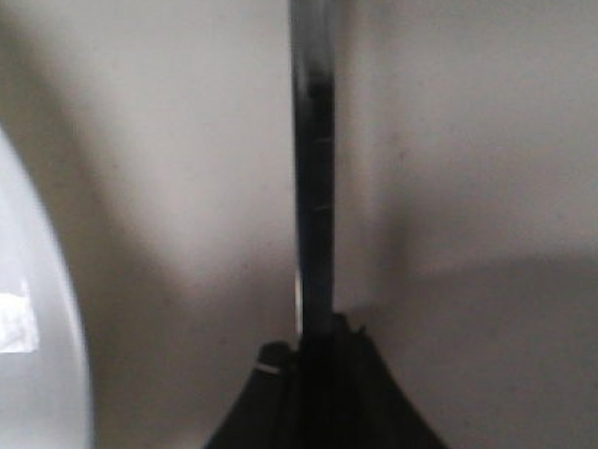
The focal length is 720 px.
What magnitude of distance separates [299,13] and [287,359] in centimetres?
5.8

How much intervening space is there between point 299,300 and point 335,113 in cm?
3.4

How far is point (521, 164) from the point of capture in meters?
0.126

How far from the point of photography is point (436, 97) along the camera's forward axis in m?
0.125

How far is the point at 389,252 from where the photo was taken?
12.9 cm

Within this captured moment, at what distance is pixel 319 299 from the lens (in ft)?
0.417

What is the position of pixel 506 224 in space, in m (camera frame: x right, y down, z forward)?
(0.037, 0.000, 0.128)

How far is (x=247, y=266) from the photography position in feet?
0.427

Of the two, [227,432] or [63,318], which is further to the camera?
[63,318]

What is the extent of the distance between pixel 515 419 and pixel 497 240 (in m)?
0.033

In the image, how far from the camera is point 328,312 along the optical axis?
12.7cm

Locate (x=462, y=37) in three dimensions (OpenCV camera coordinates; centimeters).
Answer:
(2.8, -3.2, 12.3)

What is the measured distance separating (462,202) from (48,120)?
74mm

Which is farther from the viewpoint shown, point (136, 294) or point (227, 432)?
point (136, 294)

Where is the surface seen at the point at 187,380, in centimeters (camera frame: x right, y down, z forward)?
(-2.0, 2.8, 13.3)

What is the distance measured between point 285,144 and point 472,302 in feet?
0.144

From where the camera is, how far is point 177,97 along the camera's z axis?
0.126 m

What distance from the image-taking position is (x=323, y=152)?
0.408ft

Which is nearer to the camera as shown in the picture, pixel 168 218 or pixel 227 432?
pixel 227 432

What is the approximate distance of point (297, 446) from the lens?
82mm

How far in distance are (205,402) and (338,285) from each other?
0.033m
